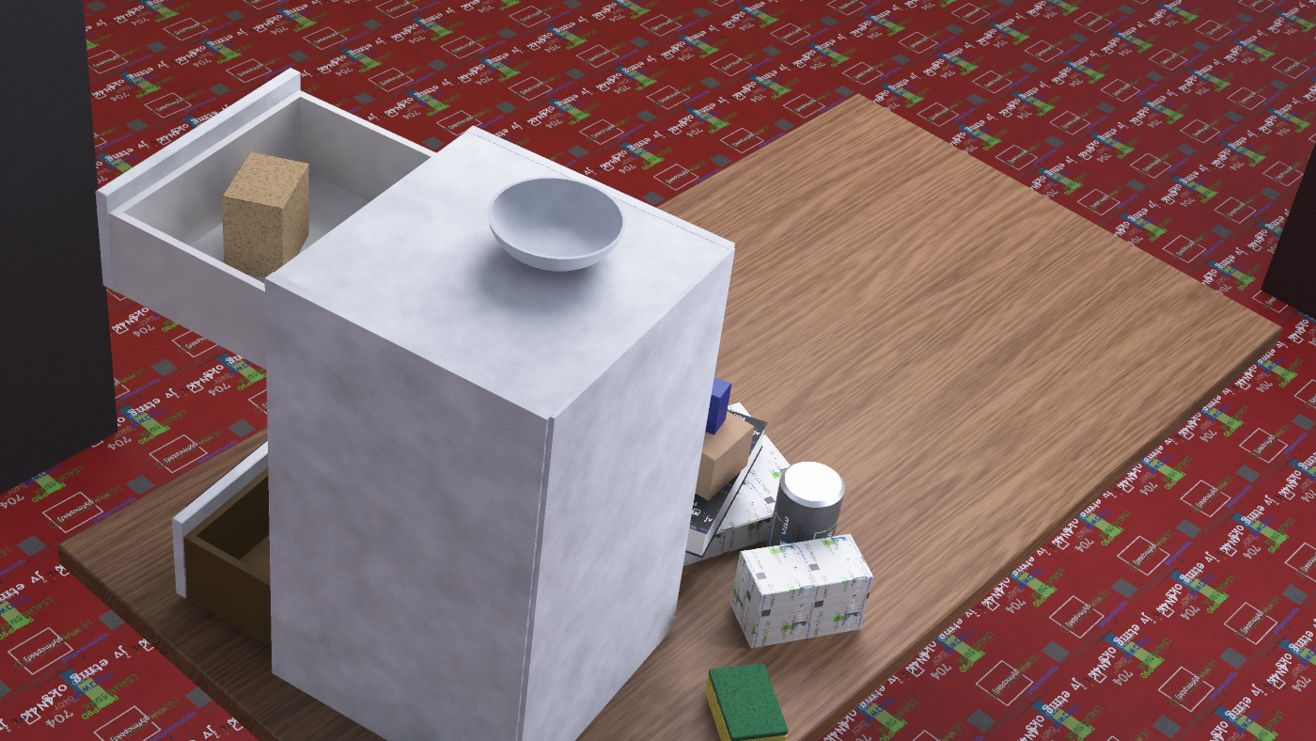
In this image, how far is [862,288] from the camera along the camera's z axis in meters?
2.546

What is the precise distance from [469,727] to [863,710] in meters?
1.460

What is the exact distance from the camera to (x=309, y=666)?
1.939 metres

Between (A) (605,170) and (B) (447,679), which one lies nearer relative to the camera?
(B) (447,679)

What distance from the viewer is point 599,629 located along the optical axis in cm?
188.3

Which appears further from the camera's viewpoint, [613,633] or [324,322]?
[613,633]

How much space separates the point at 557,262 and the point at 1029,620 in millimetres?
1915

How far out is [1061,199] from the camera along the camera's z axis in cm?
434.7

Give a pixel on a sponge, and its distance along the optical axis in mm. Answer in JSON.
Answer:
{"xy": [744, 704], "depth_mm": 1970}

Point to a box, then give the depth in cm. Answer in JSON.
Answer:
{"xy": [801, 591], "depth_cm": 203.6}

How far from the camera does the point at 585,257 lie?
168.5cm

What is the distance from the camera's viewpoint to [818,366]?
2.422m

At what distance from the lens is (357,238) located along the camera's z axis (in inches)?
68.01

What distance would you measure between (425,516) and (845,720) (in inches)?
63.00

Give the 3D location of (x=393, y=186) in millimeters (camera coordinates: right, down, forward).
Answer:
(-228, -159, 1789)

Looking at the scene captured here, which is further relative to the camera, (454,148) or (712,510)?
(712,510)

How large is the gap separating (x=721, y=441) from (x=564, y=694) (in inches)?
13.99

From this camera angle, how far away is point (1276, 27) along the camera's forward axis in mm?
5013

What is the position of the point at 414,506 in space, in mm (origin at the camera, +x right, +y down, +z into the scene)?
(-203, 113, 1725)
